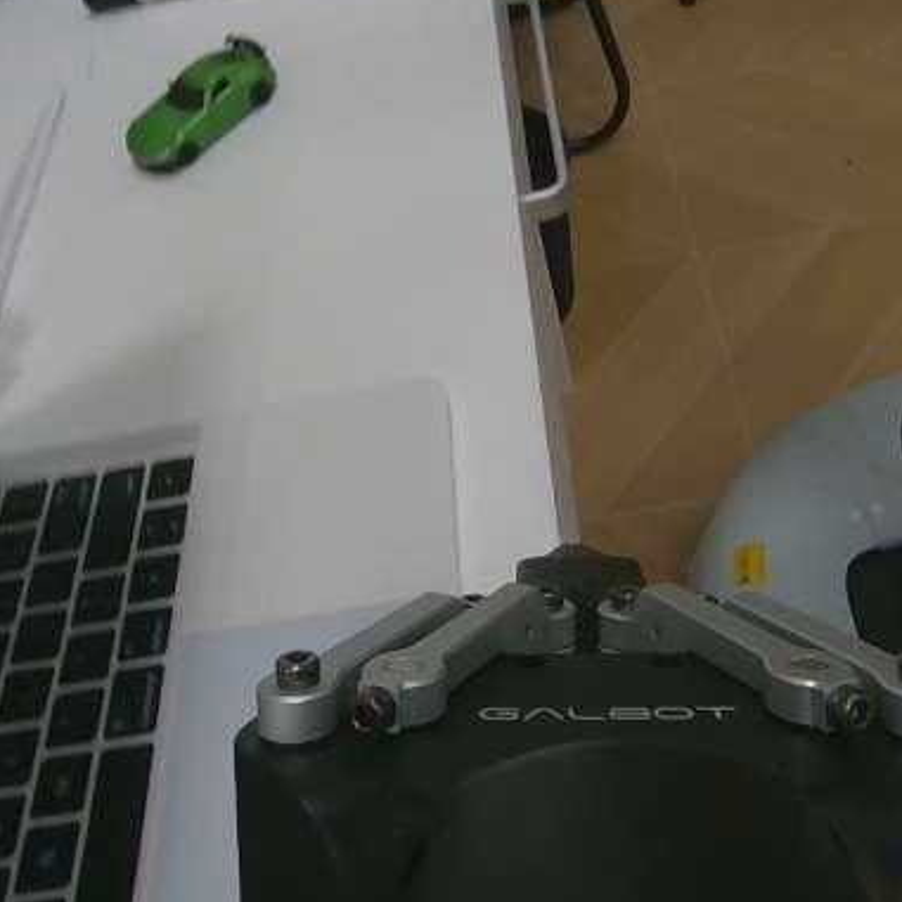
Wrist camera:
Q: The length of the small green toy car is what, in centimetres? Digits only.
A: 8.2
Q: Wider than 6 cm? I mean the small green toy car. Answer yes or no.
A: No
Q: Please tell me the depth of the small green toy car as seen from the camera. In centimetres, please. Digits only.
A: 45.2
